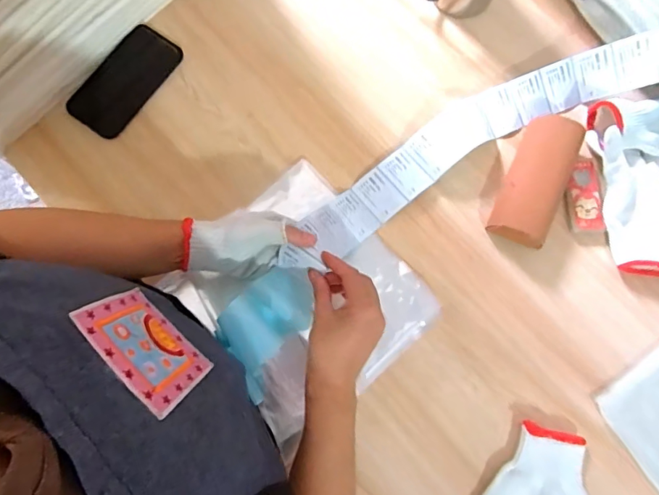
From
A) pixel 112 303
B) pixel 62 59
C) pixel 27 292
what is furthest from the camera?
pixel 62 59

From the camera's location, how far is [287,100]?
1.951 ft

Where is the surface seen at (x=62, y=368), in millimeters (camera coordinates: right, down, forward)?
(-141, 64, 233)

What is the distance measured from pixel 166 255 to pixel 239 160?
0.565 ft

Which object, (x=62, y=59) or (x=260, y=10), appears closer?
(x=62, y=59)

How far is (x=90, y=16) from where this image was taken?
0.509m

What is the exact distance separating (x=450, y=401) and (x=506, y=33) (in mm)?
480

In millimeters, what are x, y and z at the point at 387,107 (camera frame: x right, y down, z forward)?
(72, -178, 595)

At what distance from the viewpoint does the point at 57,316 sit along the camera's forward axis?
249 mm

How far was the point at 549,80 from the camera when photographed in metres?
0.603

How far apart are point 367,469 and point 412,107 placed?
1.421 ft

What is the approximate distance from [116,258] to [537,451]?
0.477 m

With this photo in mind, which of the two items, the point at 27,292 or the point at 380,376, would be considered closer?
the point at 27,292

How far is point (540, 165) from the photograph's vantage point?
22.07 inches

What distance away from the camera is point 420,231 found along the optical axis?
1.837 ft

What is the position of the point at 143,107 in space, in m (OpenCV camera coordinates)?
(-0.232, -0.174, 0.560)

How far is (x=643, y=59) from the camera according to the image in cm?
56.6

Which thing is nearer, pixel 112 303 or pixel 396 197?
pixel 112 303

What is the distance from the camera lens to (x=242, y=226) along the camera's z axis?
0.458 metres

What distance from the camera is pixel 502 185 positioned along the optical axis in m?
0.574

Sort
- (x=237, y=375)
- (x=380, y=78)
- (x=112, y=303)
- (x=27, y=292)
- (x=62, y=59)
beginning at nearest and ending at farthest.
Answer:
1. (x=27, y=292)
2. (x=112, y=303)
3. (x=237, y=375)
4. (x=62, y=59)
5. (x=380, y=78)

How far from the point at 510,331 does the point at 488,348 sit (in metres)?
0.032

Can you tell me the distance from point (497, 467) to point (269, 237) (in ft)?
1.125
